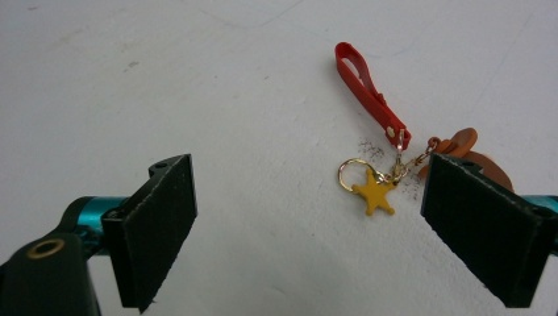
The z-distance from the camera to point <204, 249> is 164 mm.
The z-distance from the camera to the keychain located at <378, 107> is 198 mm.
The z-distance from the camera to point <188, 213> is 93 mm.
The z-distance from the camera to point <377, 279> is 151 mm.
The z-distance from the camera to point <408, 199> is 175 mm.
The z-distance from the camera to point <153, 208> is 74 mm.
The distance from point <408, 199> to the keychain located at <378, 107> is 66 mm.
